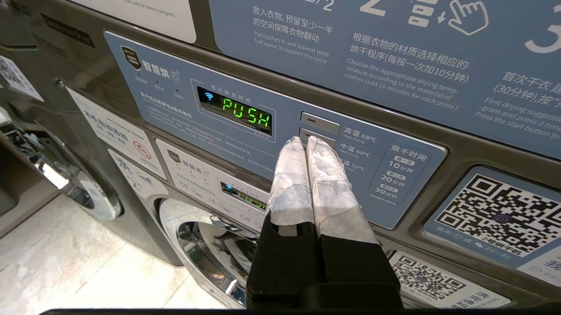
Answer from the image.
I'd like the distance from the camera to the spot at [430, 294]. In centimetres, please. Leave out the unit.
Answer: 30.4
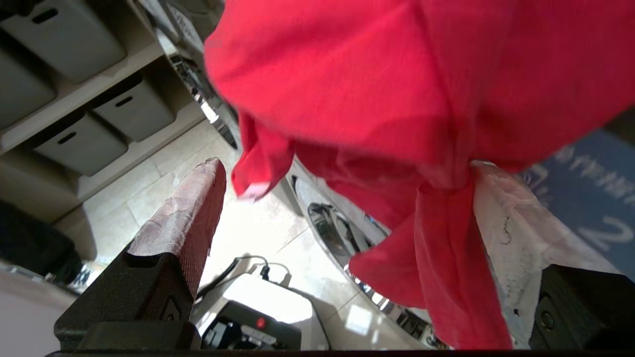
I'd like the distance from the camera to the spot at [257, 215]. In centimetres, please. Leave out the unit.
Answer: 141.5
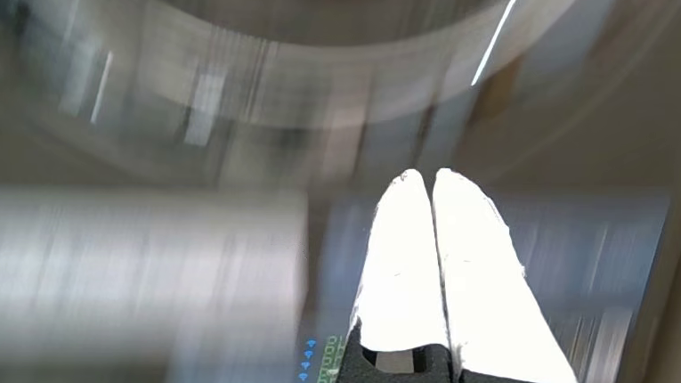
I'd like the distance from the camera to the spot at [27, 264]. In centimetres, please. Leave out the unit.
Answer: 43.3
